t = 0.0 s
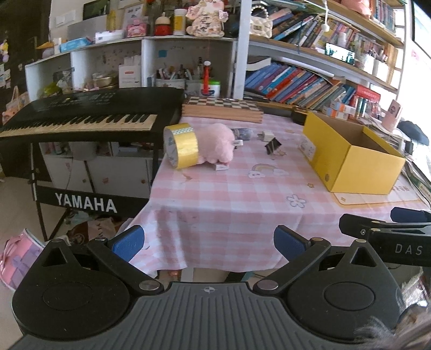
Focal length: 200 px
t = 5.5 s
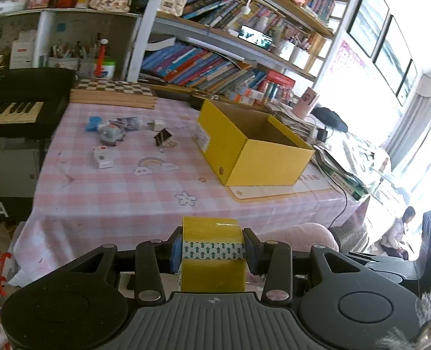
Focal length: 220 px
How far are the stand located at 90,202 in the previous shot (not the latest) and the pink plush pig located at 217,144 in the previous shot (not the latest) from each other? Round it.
I'd say 78 cm.

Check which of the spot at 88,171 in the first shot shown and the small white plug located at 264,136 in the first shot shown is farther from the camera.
That would be the spot at 88,171 in the first shot shown.

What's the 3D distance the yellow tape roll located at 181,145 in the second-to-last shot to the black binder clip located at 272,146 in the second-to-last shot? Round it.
roughly 24 cm

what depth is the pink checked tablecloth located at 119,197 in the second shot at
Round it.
Estimated at 33 cm.

